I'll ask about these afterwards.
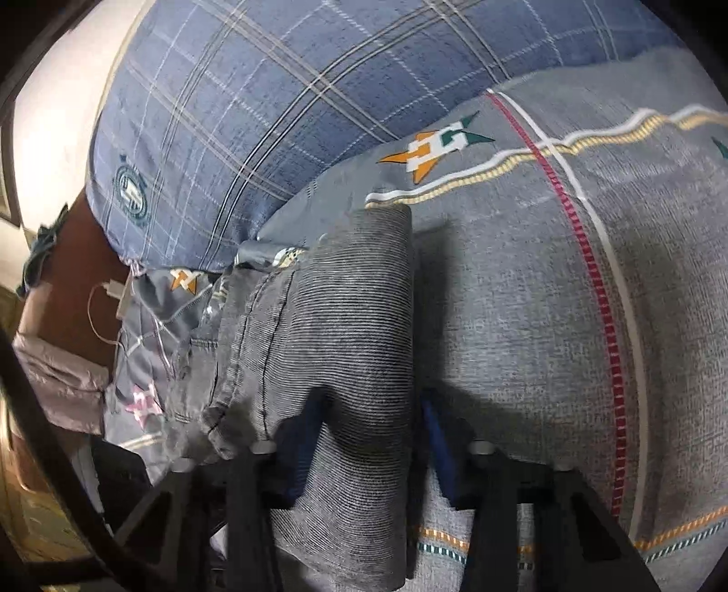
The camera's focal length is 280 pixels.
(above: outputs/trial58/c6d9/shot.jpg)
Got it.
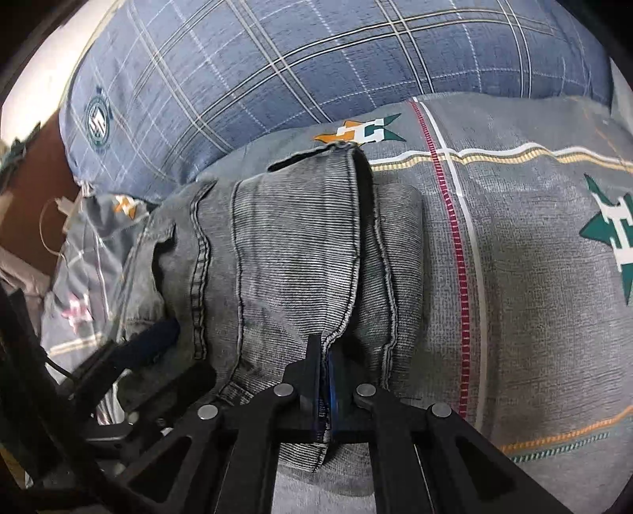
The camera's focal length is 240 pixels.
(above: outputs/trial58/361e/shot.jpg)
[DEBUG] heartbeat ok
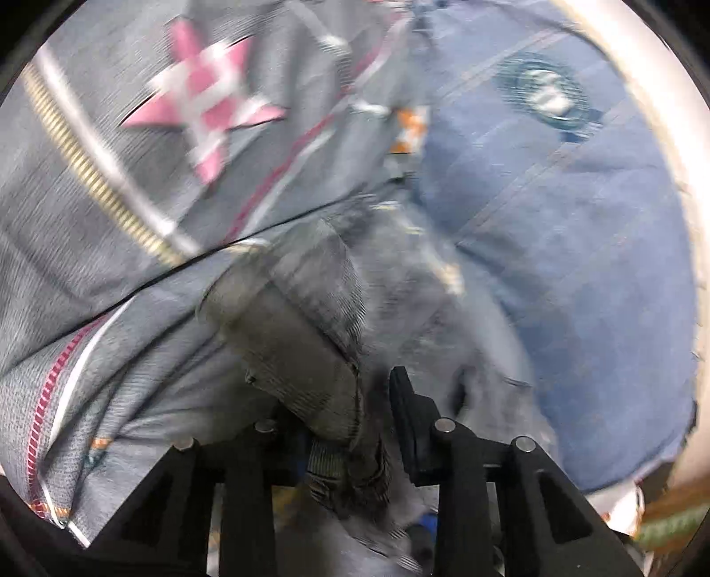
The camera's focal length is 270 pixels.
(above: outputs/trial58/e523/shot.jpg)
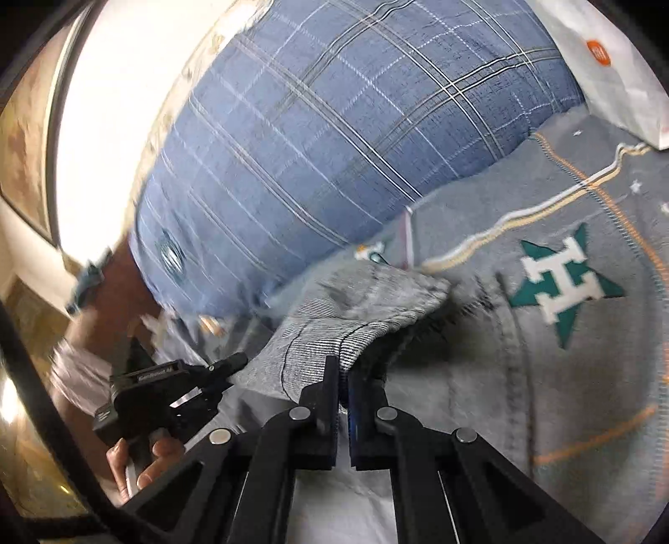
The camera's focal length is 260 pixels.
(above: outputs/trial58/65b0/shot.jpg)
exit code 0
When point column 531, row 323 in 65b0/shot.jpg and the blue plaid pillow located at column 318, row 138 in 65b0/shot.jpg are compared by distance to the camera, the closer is point column 531, row 323 in 65b0/shot.jpg.
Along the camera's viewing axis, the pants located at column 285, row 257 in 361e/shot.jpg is 121mm out.
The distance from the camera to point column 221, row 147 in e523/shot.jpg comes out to 123mm.
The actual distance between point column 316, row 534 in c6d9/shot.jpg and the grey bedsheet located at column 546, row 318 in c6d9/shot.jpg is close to 144mm.
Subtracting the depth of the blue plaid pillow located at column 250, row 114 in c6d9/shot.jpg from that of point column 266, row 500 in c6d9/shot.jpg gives -181mm.
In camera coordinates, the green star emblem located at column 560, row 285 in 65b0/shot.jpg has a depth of 146mm.
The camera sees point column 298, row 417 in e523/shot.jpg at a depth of 90mm.
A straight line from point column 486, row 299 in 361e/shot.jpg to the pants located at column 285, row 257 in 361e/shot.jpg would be 112mm long.
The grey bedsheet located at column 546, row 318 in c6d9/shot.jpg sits 99mm from the camera.
